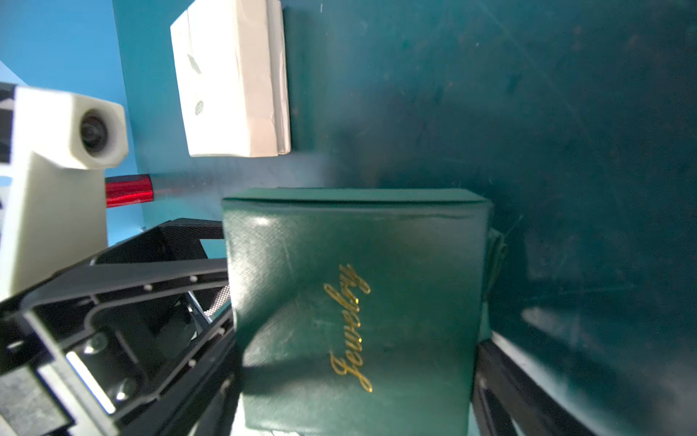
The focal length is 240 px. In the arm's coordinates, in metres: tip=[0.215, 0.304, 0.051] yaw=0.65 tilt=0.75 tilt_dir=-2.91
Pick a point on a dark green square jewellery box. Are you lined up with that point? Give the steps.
Dark green square jewellery box: at (357, 268)
Going straight down, the gripper lands at: (360, 351)
Gap right in the picture ≈ 0.008 m
Gap up in the picture ≈ 0.038 m
Picture right, in the arm's axes = (cos(yaw), sin(yaw)) = (cos(0.65), sin(0.65)) = (0.796, 0.605)
Picture up, in the arm's axes = (-sin(yaw), cos(yaw)) = (-0.605, 0.796)
Move = gap right × picture right + gap up × picture up = 0.008 × (0.796, 0.605) + 0.038 × (-0.605, 0.796) = (-0.017, 0.035) m
New position = tip + move = (0.215, 0.304) + (-0.017, 0.035) = (0.198, 0.339) m
Distance to move = √((-0.017)² + 0.035²) = 0.039 m
Lined up (within 0.02 m)? 0.039 ≥ 0.02, so no
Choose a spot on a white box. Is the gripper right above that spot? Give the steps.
White box: at (228, 44)
Going straight down, the gripper lands at: (360, 351)
Gap right in the picture ≈ -0.093 m
Gap up in the picture ≈ 0.125 m
Picture right, in the arm's axes = (cos(yaw), sin(yaw)) = (cos(0.65), sin(0.65)) = (0.796, 0.605)
Picture up, in the arm's axes = (-sin(yaw), cos(yaw)) = (-0.605, 0.796)
Move = gap right × picture right + gap up × picture up = -0.093 × (0.796, 0.605) + 0.125 × (-0.605, 0.796) = (-0.150, 0.043) m
New position = tip + move = (0.215, 0.304) + (-0.150, 0.043) = (0.065, 0.347) m
Distance to move = √((-0.150)² + 0.043²) = 0.156 m
Lined up (within 0.02 m)? 0.156 ≥ 0.02, so no
